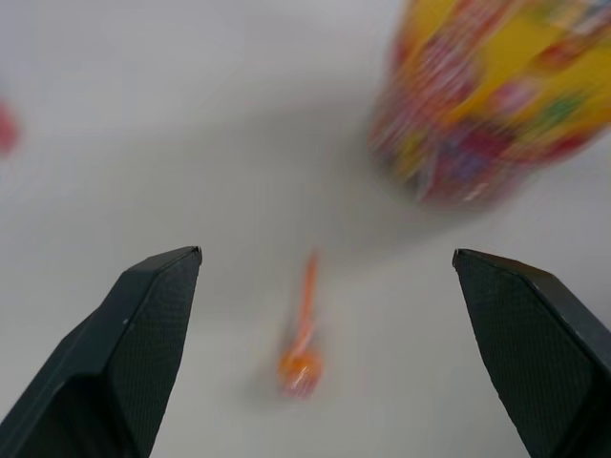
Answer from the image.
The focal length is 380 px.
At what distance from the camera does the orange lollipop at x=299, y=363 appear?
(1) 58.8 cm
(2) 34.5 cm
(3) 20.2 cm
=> 3
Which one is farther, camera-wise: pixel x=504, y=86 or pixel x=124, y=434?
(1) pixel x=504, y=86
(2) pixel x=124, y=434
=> 1
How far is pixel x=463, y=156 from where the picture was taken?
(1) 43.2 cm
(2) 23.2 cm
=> 2
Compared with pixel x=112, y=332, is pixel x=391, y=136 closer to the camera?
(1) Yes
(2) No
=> 2
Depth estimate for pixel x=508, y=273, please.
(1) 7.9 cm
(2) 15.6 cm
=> 1
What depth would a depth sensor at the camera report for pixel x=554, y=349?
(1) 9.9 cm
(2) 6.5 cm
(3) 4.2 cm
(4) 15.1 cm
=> 2
